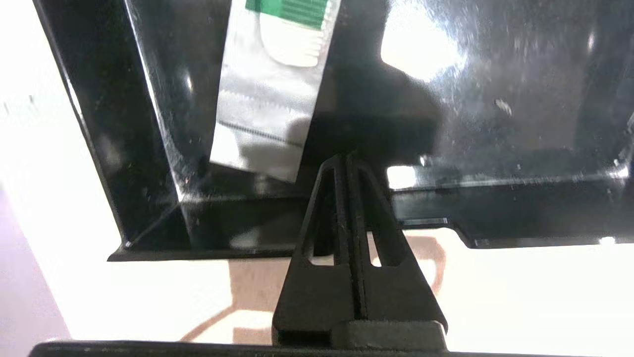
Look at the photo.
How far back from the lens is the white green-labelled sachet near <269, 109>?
It's about 5.7 in away.
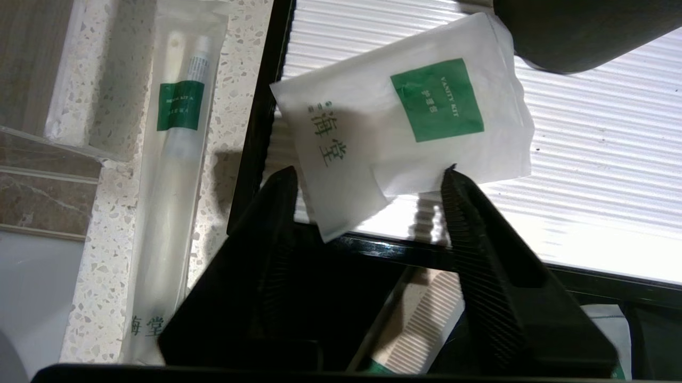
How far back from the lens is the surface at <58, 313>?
It's about 16.1 in away.
